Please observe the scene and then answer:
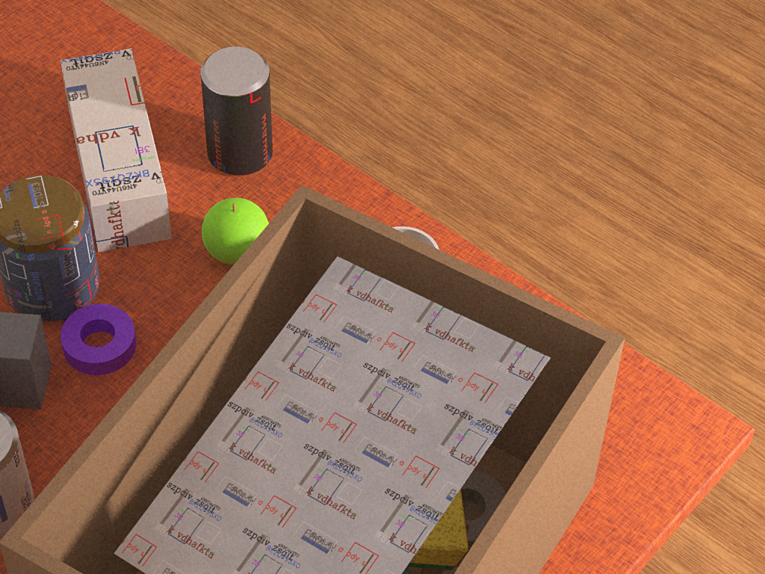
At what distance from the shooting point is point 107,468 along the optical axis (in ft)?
4.445

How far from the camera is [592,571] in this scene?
1514mm

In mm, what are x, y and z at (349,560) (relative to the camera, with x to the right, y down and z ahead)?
(-24, 199, 1298)

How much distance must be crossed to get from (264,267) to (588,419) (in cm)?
29.1

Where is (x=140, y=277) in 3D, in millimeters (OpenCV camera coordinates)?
(-231, -9, 1699)

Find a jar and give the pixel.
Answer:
(46,248)

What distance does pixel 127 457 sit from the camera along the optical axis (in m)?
1.379

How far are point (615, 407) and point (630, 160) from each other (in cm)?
126.5

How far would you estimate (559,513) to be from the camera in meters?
1.473

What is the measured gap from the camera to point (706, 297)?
104.85 inches

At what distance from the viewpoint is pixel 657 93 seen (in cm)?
292.3

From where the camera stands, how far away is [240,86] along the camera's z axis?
5.541ft

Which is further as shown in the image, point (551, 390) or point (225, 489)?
point (551, 390)

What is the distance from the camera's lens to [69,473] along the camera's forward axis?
4.284 ft

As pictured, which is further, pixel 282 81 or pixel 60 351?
pixel 282 81

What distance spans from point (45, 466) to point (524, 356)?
47.2 centimetres

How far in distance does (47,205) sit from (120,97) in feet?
0.631
